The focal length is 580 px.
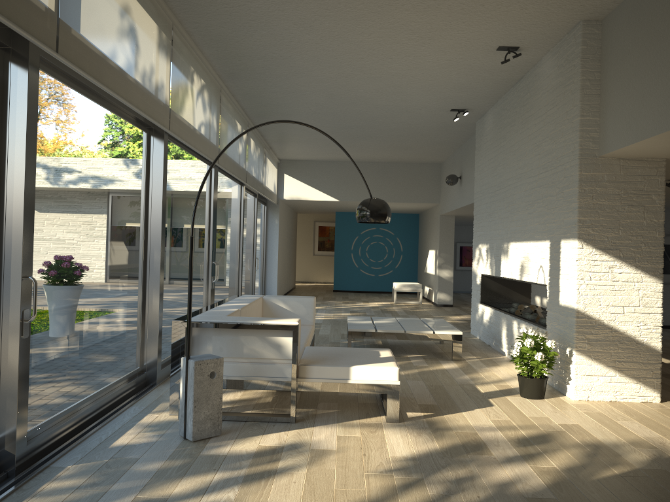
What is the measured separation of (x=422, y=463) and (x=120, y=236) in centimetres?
261

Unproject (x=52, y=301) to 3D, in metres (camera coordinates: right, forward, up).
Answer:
(-1.59, 3.25, -0.33)

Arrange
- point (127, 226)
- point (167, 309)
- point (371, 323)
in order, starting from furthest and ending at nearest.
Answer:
point (371, 323) → point (167, 309) → point (127, 226)

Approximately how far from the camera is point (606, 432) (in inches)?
150

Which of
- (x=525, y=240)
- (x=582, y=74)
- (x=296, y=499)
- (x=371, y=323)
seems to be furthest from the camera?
(x=371, y=323)

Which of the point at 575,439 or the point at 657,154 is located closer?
the point at 575,439

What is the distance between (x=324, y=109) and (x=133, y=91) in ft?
13.7

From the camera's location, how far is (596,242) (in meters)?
4.64

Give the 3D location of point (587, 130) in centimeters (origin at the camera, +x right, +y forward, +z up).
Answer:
(202, 465, 91)

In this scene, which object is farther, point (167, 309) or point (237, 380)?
point (167, 309)

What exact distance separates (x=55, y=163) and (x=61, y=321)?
91cm

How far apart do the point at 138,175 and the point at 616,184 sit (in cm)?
379

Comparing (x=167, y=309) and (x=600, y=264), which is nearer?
(x=600, y=264)

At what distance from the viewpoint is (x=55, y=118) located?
3.24 meters

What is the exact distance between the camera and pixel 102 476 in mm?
2851

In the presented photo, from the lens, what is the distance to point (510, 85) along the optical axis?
6.53 metres

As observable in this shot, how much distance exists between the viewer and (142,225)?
4665 mm

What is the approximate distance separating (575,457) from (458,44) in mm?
3634

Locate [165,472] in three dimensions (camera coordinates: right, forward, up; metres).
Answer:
(-0.86, 2.93, -1.16)

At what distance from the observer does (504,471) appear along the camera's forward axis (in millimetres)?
3065

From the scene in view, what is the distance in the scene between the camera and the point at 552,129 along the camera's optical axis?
207 inches

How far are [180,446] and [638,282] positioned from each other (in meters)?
3.66

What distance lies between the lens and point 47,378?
322 cm
